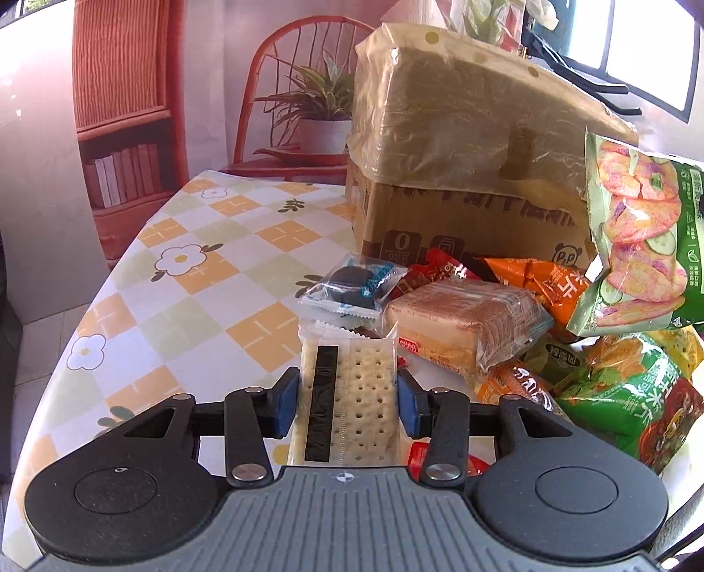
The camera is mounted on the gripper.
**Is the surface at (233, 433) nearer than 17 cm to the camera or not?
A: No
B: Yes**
B

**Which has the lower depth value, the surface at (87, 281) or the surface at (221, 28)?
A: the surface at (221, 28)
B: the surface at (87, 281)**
A

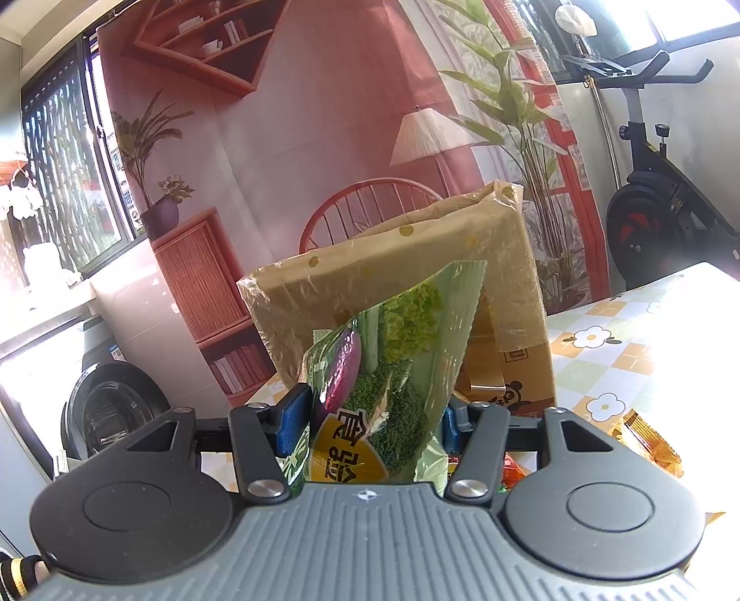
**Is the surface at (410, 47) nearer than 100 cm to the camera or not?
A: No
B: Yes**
B

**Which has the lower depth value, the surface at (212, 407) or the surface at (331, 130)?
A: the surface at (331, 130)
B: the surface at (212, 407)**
A

